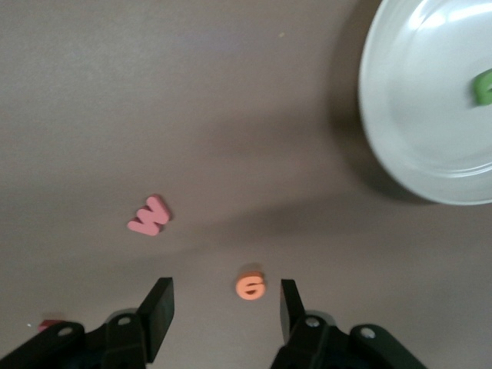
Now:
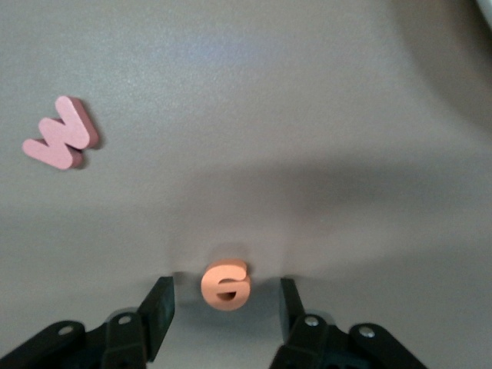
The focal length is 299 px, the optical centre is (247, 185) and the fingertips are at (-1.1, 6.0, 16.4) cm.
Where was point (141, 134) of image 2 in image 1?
[196, 212]
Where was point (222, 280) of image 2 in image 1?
[248, 284]
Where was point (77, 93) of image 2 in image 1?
[158, 192]
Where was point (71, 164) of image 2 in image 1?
[157, 232]
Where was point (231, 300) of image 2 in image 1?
[254, 294]
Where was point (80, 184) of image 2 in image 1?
[162, 242]
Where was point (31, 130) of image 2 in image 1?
[132, 216]
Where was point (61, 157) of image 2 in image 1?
[151, 229]
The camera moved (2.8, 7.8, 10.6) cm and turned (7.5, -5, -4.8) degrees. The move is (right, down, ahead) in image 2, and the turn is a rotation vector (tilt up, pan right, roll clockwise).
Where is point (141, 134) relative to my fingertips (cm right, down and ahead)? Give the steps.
In image 1: (196, 212)
Lens distortion: small
With the camera's turn undone = (196, 212) rotated by (-7.5, 5, 4.8) degrees = (218, 248)
Shift in y = 248 - 134 = 114 px
Pixels from centre = 248 - 185 = 63 px
Depth = (focal length * move down - pixels from centre * move ahead) / shift = (299 * 7.8 - 63 * 10.6) / 114 = (2332.2 - 667.8) / 114 = 1664.4 / 114 = 14.6 cm
Right of the camera = (x - centre x) * depth / focal length = (141 - 247) * 14.6 / 299 = -5.2 cm
Down from the camera = (y - centre y) * depth / focal length = (134 - 185) * 14.6 / 299 = -2.5 cm
Offset = (right, down, depth) - fingertips = (-5.2, -2.5, 14.6) - (-1.1, 6.0, 16.4) = (-4.1, -8.5, -1.8) cm
Between the fingers? no
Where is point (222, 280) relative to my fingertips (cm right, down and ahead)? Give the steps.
In image 1: (248, 284)
Lens distortion: small
With the camera's turn undone = (248, 284) rotated by (-7.5, 5, 4.8) degrees = (264, 331)
Shift in y = 331 - 280 = 51 px
Pixels from centre = 331 - 185 = 146 px
Depth = (focal length * move down - pixels from centre * move ahead) / shift = (299 * 7.8 - 146 * 10.6) / 51 = (2332.2 - 1547.6) / 51 = 784.6 / 51 = 15.4 cm
Right of the camera = (x - centre x) * depth / focal length = (222 - 247) * 15.4 / 299 = -1.3 cm
Down from the camera = (y - centre y) * depth / focal length = (280 - 185) * 15.4 / 299 = 4.9 cm
Offset = (right, down, depth) - fingertips = (-1.3, 4.9, 15.4) - (-1.1, 6.0, 16.4) = (-0.2, -1.1, -1.0) cm
Between the fingers? maybe
